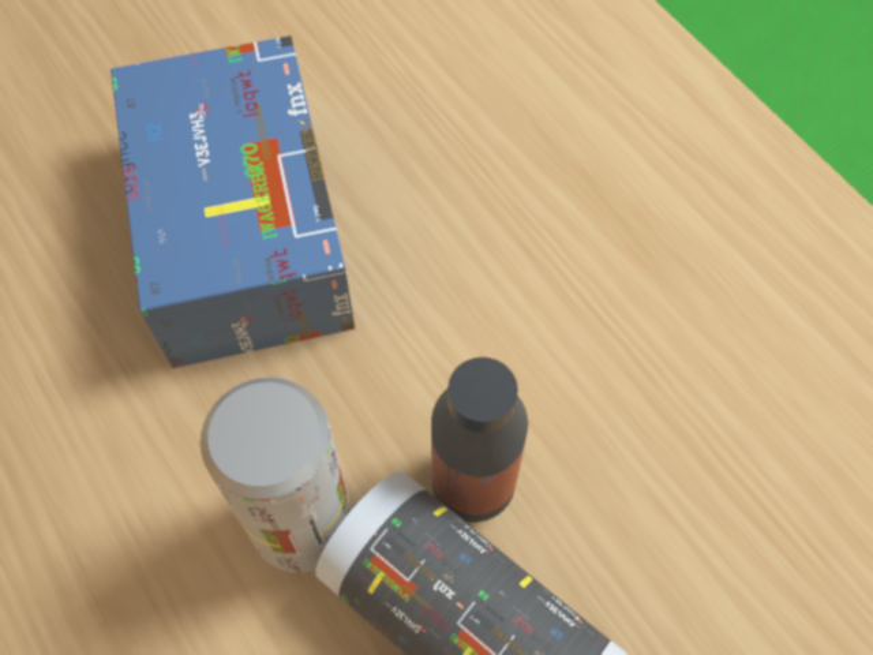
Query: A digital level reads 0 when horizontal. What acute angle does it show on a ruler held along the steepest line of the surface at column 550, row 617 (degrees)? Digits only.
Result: 34
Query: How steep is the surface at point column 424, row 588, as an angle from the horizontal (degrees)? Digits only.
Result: 16
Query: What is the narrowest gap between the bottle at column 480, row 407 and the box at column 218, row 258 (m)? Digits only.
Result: 0.091
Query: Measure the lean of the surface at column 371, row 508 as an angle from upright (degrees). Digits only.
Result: 84
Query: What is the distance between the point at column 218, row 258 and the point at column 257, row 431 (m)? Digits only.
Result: 0.141
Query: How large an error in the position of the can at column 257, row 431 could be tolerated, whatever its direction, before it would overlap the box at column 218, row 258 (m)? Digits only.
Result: 0.079
